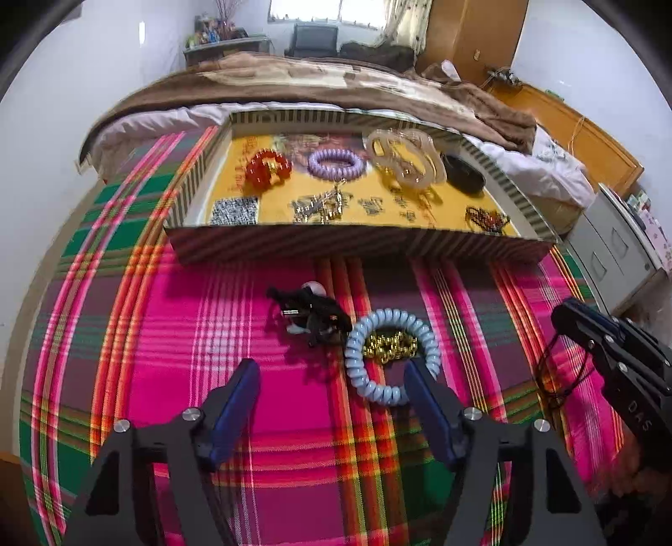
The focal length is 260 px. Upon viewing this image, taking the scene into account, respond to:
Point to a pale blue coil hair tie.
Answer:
(391, 357)

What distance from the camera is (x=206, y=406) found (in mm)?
77

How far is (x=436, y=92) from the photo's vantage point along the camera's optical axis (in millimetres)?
1079

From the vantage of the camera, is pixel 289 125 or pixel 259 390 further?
pixel 289 125

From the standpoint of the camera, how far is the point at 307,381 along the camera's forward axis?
0.407 feet

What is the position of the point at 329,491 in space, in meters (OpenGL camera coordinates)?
(-0.002, -0.091, -0.093)

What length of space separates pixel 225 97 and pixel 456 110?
98.6 cm

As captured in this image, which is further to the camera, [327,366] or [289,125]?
[289,125]

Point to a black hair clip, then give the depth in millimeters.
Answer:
(311,311), 128 millimeters

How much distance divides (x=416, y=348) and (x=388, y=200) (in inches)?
5.29

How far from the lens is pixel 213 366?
4.74 inches

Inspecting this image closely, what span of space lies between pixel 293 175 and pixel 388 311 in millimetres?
155

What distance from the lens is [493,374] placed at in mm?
136

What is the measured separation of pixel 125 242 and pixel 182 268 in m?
0.07

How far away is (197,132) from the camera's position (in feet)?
0.92

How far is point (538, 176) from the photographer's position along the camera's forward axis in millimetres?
600

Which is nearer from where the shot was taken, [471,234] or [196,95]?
[471,234]

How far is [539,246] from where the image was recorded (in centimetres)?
17.7

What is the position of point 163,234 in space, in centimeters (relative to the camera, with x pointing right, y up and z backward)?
(-13.3, 4.7, -16.7)
